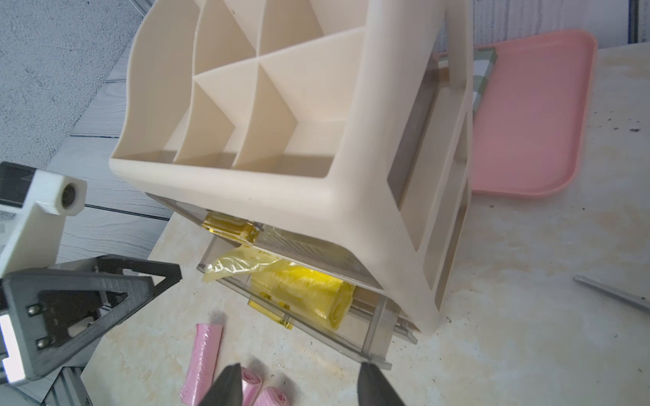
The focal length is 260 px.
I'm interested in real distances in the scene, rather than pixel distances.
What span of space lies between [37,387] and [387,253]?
30.97 inches

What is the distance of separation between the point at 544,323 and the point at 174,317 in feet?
1.673

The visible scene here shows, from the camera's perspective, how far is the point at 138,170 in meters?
0.140

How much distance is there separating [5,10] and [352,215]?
2.203ft

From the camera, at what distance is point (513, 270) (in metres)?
0.265

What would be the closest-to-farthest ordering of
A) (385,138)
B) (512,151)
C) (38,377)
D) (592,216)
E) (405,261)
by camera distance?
(385,138) → (405,261) → (38,377) → (592,216) → (512,151)

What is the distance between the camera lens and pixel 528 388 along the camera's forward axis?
0.725 feet

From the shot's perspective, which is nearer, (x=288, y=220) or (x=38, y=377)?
(x=288, y=220)

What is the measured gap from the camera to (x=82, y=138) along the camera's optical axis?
0.494 m

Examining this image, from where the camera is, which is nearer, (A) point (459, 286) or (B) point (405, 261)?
(B) point (405, 261)

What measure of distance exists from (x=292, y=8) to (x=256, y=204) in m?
0.086

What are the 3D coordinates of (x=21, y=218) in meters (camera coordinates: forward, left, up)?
(0.168, 0.221, -0.010)

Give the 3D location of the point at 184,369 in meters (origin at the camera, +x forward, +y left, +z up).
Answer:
(0.373, 0.220, -0.243)

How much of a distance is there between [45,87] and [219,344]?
1.748 feet

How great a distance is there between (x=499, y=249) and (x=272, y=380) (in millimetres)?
293

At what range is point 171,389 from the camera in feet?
1.201

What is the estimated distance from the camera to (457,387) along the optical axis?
238mm

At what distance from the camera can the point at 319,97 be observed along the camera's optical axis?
0.119 metres

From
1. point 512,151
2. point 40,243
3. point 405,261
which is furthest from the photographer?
point 512,151

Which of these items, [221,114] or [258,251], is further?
[258,251]

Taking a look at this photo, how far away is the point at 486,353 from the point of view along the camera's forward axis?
24.3 cm

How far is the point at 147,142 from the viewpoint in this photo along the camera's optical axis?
179mm

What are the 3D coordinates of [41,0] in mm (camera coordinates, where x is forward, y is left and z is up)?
(420, 484, 322)
